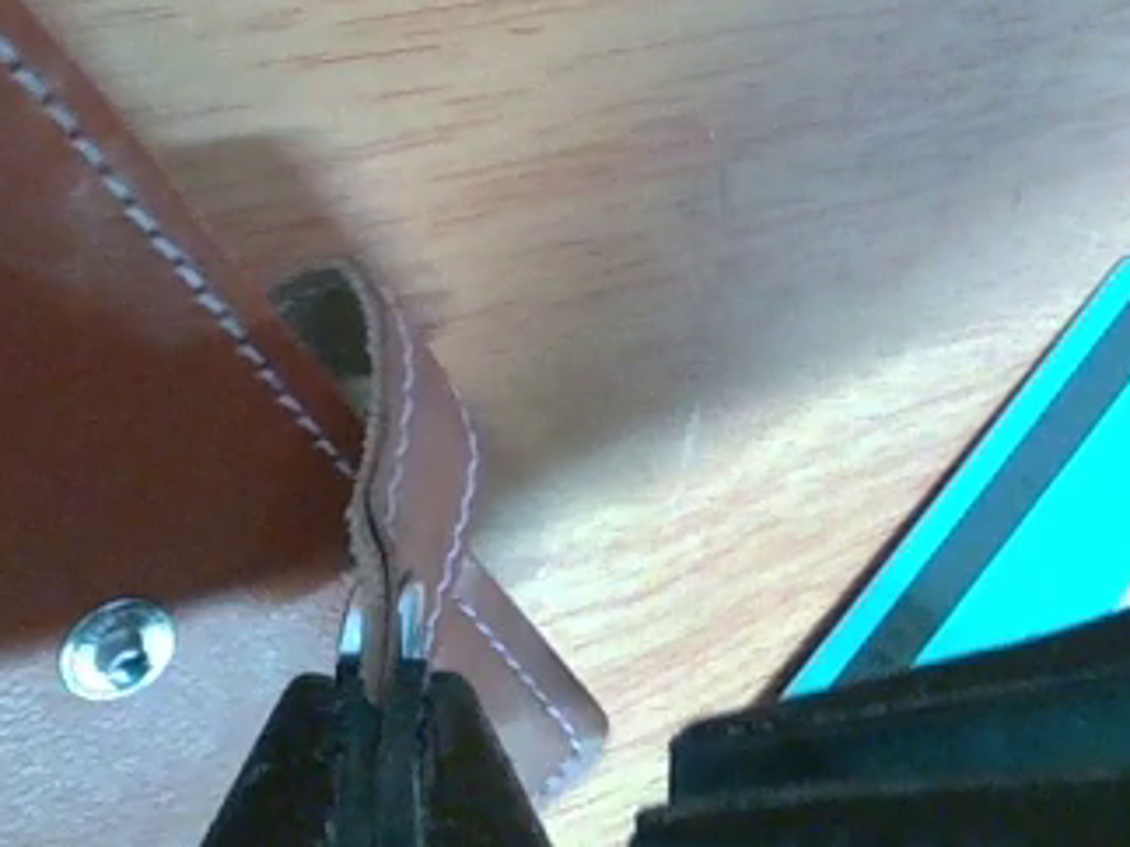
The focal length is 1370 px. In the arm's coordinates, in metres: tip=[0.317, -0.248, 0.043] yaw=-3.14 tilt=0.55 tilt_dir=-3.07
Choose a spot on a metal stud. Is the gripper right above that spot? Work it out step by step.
Metal stud: at (110, 649)
Spot straight below the gripper: (272, 621)
Error right in the picture ≈ -0.013 m
Error up in the picture ≈ 0.002 m
Picture right, in the arm's axes = (cos(yaw), sin(yaw)) = (cos(-3.14), sin(-3.14)) = (-1.000, -0.002)
Picture up, in the arm's axes = (-sin(yaw), cos(yaw)) = (0.002, -1.000)
Move = error right · picture right + error up · picture up = -0.013 · (-1.000, -0.002) + 0.002 · (0.002, -1.000) = (0.013, -0.002) m
New position = tip + move = (0.317, -0.248) + (0.013, -0.002) = (0.330, -0.250) m
Length of the move = √(0.013² + (-0.002)²) = 0.013 m
Lined up (within 0.02 m)? 0.013 < 0.02, so yes
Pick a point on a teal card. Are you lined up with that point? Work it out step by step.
Teal card: at (1009, 484)
Spot straight below the gripper: (272, 621)
Error right in the picture ≈ 0.116 m
Error up in the picture ≈ -0.031 m (measured parallel to the ground, though from here the point appears above the landing spot)
Picture right, in the arm's axes = (cos(yaw), sin(yaw)) = (cos(-3.14), sin(-3.14)) = (-1.000, -0.002)
Picture up, in the arm's axes = (-sin(yaw), cos(yaw)) = (0.002, -1.000)
Move = error right · picture right + error up · picture up = 0.116 · (-1.000, -0.002) + (-0.031) · (0.002, -1.000) = (-0.116, 0.031) m
New position = tip + move = (0.317, -0.248) + (-0.116, 0.031) = (0.201, -0.217) m
Length of the move = √((-0.116)² + 0.031²) = 0.120 m
Lined up (within 0.02 m)? 0.120 ≥ 0.02, so no
